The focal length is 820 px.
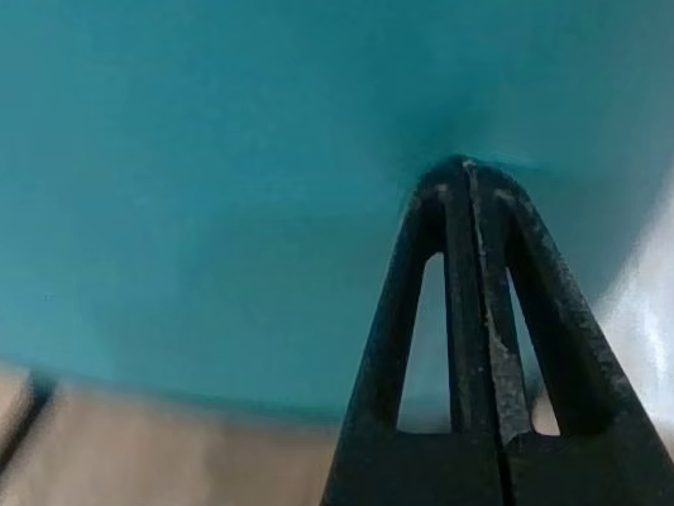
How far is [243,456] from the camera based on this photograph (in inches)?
33.72

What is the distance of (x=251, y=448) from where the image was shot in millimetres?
854

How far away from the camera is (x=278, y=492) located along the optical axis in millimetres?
831

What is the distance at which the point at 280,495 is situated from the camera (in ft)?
2.722
